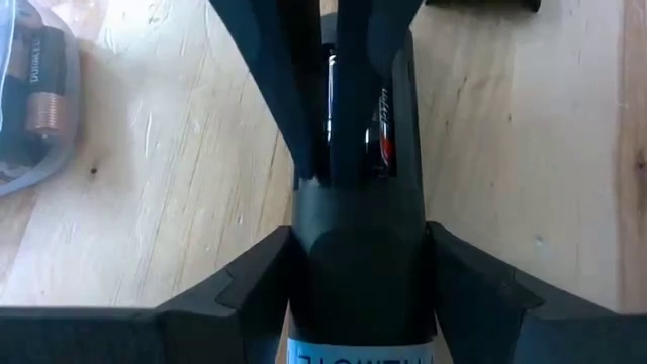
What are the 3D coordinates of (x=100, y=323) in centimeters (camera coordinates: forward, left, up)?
(3.5, 2.4, -1.5)

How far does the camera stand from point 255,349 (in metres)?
0.07

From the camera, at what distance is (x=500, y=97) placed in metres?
0.12

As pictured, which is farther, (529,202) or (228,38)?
(228,38)

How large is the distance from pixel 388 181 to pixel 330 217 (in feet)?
0.07

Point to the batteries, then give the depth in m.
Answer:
[40,75], 0.117 m

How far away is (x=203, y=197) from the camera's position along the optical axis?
123mm

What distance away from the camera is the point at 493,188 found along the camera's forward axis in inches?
4.44

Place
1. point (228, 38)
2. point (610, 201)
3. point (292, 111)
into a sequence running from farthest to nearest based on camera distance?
point (228, 38)
point (610, 201)
point (292, 111)

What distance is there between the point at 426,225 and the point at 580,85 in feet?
0.26

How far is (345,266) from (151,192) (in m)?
0.08

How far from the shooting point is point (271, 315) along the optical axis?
81 millimetres

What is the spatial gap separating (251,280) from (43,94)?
11.1 centimetres

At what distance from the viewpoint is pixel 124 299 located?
0.12 m

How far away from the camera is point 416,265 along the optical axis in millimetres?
91

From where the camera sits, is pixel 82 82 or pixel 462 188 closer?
pixel 462 188

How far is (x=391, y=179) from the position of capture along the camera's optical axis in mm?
96

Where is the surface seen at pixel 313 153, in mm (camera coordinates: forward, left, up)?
(92, 3, 9)
